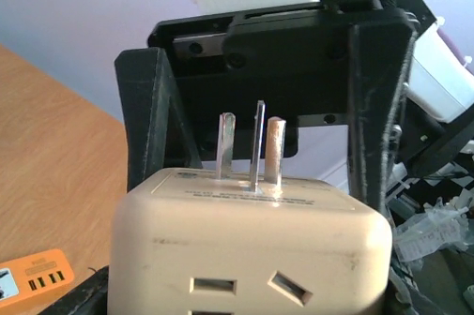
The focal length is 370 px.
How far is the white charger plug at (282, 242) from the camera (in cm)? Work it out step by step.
Real size ≈ 5.2 cm
Endpoints: (113, 242), (390, 242)
Size in the image = 390 - 113 = 277 px
Distance = focal length × real size / size in the image = 370 × 5.2 / 277 = 6.9 cm
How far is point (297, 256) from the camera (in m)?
0.07
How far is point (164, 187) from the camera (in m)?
0.08
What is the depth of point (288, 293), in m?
0.07
